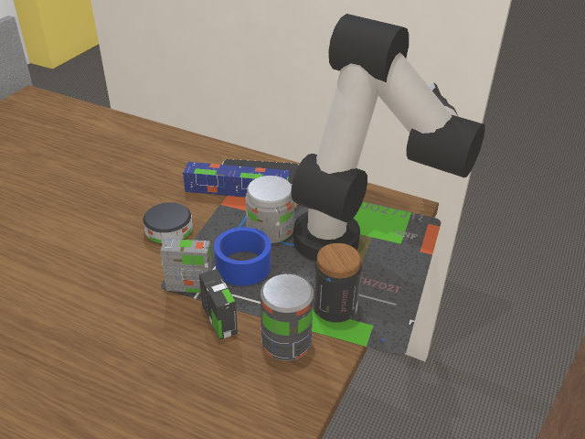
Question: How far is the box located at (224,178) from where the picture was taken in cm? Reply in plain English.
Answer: The distance from the camera to the box located at (224,178) is 119.4 cm.

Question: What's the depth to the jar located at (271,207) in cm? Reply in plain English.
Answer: The jar located at (271,207) has a depth from the camera of 105.6 cm.

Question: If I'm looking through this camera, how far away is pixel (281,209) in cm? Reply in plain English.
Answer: The camera is separated from pixel (281,209) by 106.3 cm.

